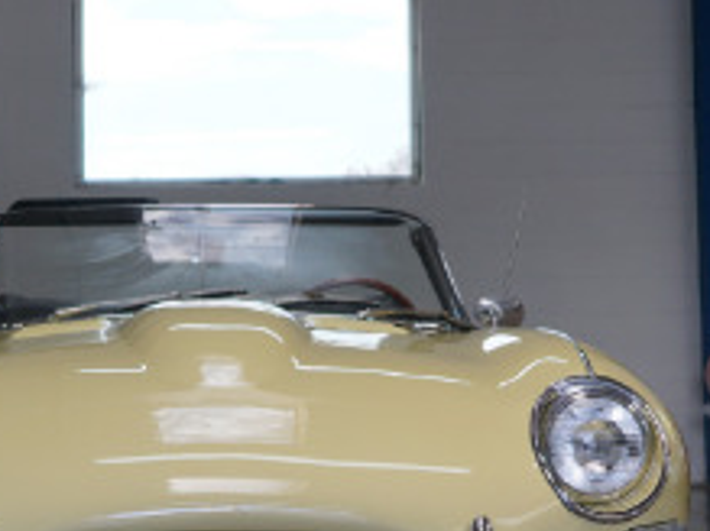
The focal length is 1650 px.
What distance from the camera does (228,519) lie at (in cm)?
245

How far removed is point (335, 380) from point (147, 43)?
8.56m

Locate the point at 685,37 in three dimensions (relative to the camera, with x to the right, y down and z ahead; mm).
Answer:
(2187, -1517, 11336)

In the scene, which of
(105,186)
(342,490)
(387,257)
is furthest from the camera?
(105,186)

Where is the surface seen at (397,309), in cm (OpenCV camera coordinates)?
(9, 10, 364)

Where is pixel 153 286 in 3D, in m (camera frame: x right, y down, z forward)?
(-0.47, 0.05, 3.81)

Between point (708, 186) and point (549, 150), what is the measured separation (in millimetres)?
1047

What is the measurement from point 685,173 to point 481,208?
1.37 m

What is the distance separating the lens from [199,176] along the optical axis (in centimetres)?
1095

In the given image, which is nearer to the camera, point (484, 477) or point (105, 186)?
point (484, 477)

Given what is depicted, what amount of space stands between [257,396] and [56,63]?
856 cm

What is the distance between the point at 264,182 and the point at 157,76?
1018 millimetres

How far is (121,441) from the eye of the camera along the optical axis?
2.54 metres

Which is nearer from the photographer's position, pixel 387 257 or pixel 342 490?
pixel 342 490

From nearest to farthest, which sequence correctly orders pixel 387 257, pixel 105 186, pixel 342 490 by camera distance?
pixel 342 490, pixel 387 257, pixel 105 186

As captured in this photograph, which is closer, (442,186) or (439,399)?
(439,399)

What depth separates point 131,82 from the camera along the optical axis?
11.0m

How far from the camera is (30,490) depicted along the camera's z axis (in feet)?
8.14

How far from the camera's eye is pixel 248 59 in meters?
11.1

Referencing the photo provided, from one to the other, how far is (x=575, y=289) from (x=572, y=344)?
8141 millimetres

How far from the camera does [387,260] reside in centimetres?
400

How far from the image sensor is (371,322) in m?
3.44

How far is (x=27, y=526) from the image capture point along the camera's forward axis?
8.06ft
